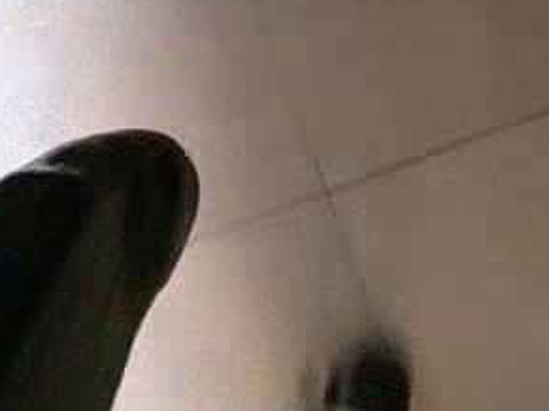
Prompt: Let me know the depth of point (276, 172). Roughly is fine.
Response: 65 cm

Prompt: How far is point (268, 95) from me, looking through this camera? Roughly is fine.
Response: 65 cm

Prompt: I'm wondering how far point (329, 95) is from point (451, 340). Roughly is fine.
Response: 23 cm

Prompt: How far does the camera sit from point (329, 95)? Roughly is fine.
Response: 64 cm

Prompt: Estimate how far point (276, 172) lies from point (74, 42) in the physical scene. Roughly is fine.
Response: 21 cm

